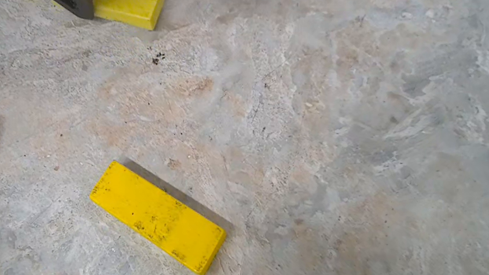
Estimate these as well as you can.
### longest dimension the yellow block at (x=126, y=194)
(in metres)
0.092 m.

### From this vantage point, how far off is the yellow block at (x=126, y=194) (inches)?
10.3 in.

